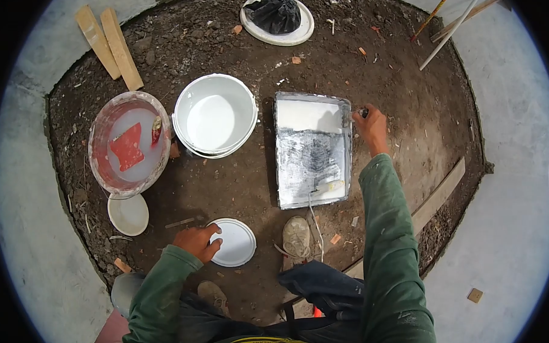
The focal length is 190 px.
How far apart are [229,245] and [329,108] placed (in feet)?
1.90

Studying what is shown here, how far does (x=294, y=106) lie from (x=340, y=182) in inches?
11.85

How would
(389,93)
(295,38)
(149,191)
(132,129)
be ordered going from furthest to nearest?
1. (389,93)
2. (295,38)
3. (149,191)
4. (132,129)

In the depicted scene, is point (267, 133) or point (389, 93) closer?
point (267, 133)

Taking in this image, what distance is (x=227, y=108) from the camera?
1.646ft

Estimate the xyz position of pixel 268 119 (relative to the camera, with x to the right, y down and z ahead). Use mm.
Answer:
(-20, -170, 591)

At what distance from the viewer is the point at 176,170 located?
524 mm

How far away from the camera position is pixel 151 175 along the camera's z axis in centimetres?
36.7

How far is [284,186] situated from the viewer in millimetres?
583

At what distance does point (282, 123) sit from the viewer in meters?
0.59

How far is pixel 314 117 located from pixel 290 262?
1.607ft

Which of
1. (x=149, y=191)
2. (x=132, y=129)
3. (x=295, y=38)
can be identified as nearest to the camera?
(x=132, y=129)

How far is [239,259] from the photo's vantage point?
22.29 inches

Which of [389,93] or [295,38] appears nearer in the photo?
[295,38]

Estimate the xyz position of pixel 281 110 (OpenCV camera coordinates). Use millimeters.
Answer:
(23, -197, 580)

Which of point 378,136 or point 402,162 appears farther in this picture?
point 402,162

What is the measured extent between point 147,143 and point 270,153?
37.4 cm

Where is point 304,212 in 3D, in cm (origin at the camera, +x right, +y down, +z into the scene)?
(10.4, 14.2, 64.0)

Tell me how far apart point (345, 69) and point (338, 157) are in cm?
39.1

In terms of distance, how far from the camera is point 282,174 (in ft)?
1.89

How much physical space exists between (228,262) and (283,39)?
824 mm

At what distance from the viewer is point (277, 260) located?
63.7cm

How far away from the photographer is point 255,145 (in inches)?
23.26
